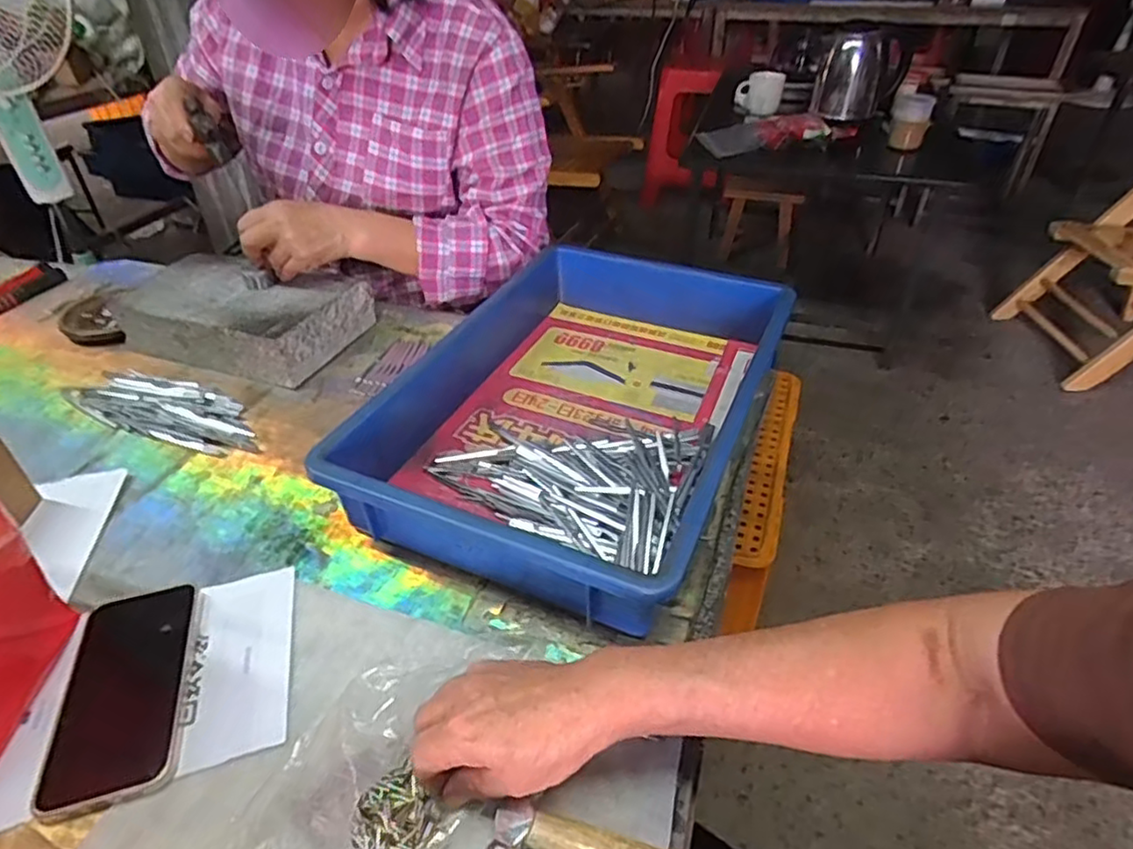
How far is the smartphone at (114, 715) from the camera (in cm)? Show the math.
Edges: (161, 590), (95, 808)
True span across the line of sight: about 14.6 cm
Span in pixels = sqrt((161 - 95)^2 + (808 - 590)^2) = 228 px
Focal length: about 660 px
Depth = focal length * true span / span in pixels = 660 * 14.6 / 228 = 42.3 cm
